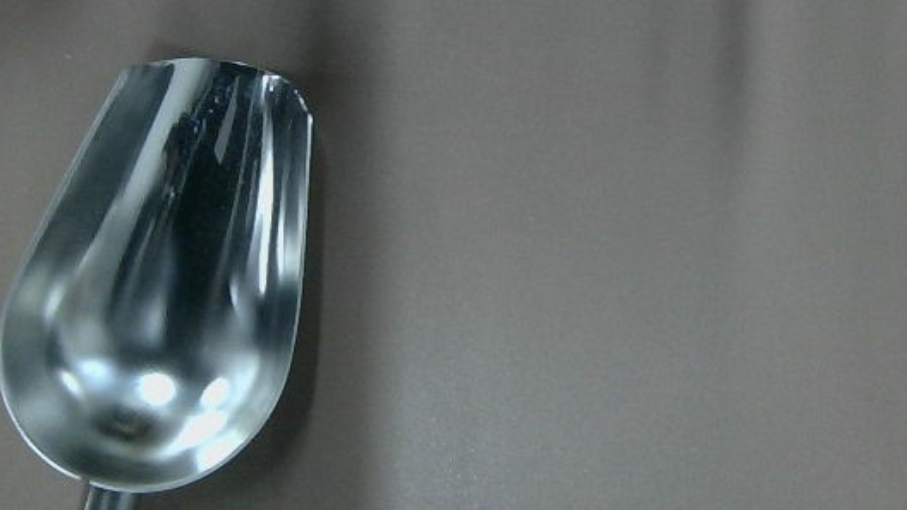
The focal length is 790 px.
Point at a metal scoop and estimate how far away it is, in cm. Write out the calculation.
Location: (150, 323)
Endpoints: (7, 301), (293, 341)
Span in the image = √((293 − 7)² + (341 − 301)²) = 289 px
Real span ≈ 9.4 cm
Depth = focal length × real span ÷ span in the image = 790 × 9.4 ÷ 289 = 25.7 cm
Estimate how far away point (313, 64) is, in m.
0.297
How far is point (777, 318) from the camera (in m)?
0.296
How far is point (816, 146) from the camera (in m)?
0.293
